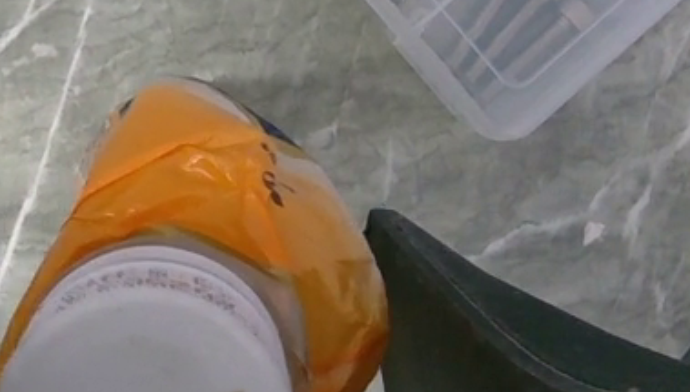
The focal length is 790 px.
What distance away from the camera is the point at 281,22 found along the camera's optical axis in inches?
11.24

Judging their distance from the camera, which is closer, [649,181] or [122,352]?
[122,352]

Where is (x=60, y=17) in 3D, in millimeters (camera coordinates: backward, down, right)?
(-270, -64, -103)

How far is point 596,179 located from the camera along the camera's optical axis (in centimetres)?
31.6

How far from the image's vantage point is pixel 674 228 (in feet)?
1.065

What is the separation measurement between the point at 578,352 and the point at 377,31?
0.220 m

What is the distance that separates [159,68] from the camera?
0.916 ft

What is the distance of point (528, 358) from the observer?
0.084 metres

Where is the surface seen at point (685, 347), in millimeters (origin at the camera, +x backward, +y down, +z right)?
(-332, 56, 126)

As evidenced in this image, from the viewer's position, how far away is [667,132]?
0.319 m

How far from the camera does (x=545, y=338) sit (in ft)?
0.299

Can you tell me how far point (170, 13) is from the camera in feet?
0.910

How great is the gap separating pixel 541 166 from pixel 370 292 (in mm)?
199

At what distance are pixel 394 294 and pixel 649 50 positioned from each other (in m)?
0.221

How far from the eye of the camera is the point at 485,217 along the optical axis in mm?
310

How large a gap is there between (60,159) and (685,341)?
0.246m

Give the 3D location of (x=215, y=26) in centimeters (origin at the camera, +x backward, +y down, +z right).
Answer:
(-28.1, -6.2, -4.7)

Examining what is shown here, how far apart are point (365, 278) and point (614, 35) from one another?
17.2cm

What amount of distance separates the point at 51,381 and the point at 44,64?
0.675 ft
